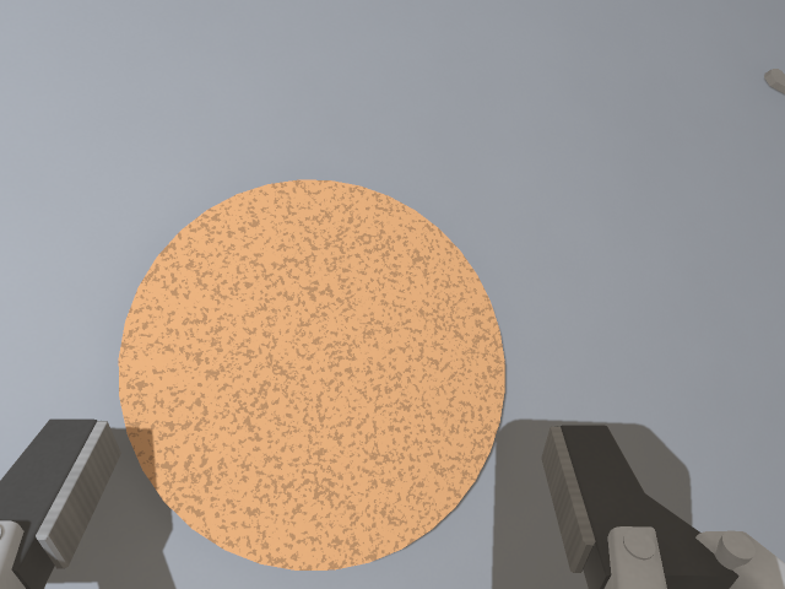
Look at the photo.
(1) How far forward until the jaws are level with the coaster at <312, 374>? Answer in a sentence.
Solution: Only counting the approach direction, the coaster is forward of the fingertip plane by 0.023 m.
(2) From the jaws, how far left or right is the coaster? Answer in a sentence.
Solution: Laterally, the coaster lies away from the gripper tips by 0.007 m left.
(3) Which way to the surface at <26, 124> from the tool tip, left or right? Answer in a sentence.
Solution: In this image, the surface at <26, 124> sits on the gripper's left.
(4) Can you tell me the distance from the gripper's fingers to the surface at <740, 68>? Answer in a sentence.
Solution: The gap between the jaw tips and the surface at <740, 68> is about 0.210 m.
